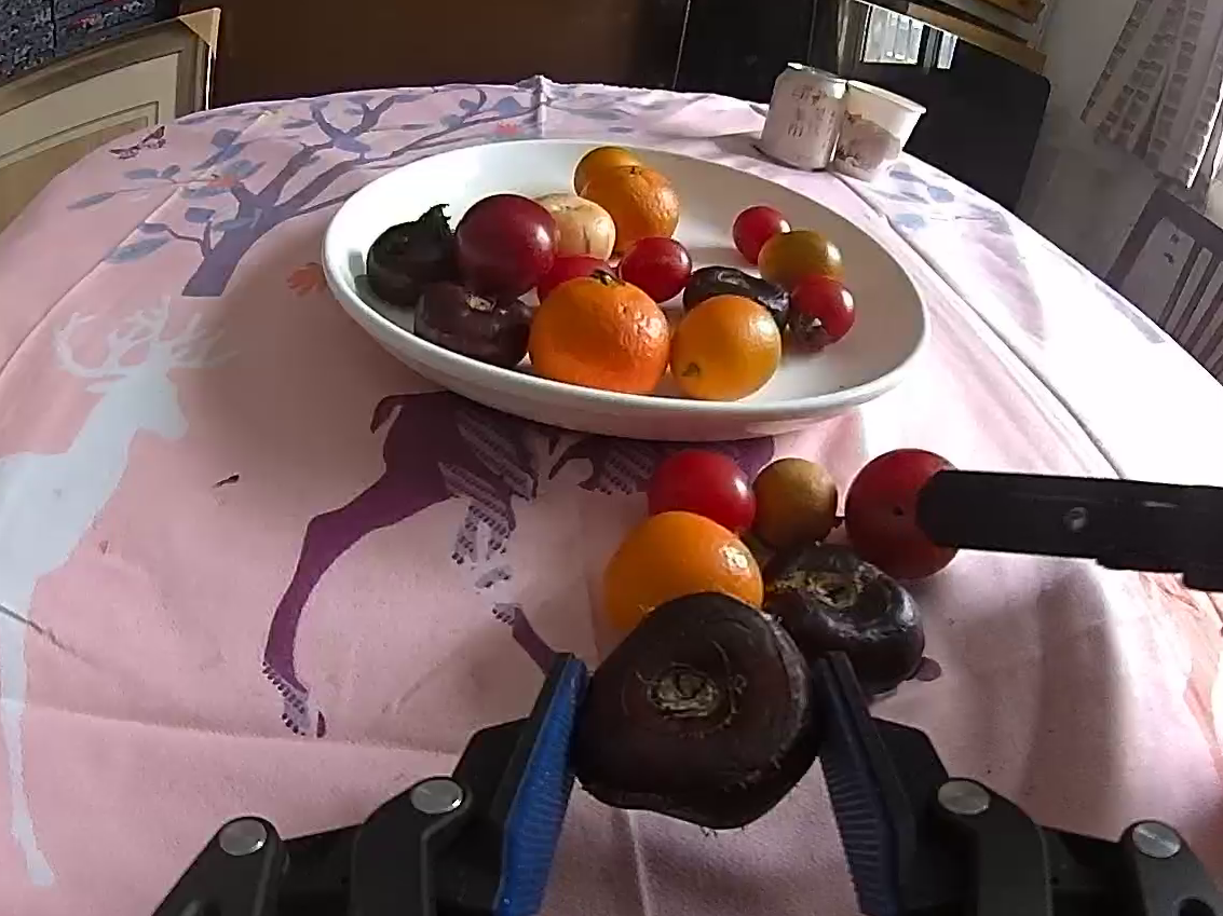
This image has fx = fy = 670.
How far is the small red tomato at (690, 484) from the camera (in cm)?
18.0
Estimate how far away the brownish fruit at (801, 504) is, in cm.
19.9
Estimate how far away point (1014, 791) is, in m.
0.150
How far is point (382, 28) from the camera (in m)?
0.840
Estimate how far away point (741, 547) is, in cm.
15.8
